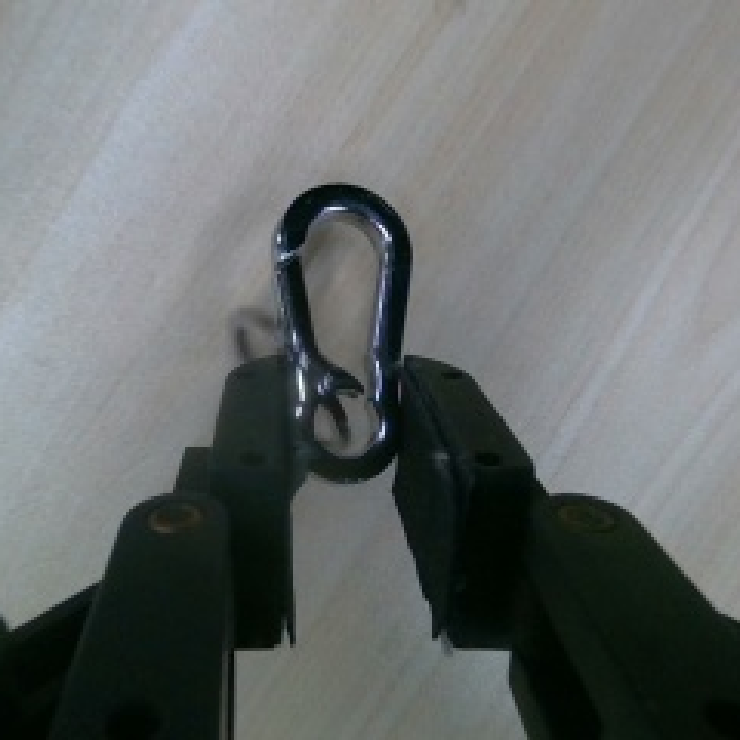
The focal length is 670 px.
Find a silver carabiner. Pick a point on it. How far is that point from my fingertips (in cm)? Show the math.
Where the fingertips would meet: at (337, 414), depth ~ 11.4 cm
Silver carabiner: at (346, 205), depth ~ 10.0 cm
Forward = object depth - fingertip depth = 10.0 - 11.4 = -1.4 cm
Right of the fingertips ~ 0.0 cm
Down from the fingertips ~ -3.2 cm
Total distance = sqrt(forward**2 + right**2 + down**2) = sqrt((-1.4)**2 + 0.0**2 + (-3.2)**2) = 3.5 cm
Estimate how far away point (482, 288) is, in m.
0.132
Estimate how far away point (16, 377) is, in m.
0.123
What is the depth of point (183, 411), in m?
0.128
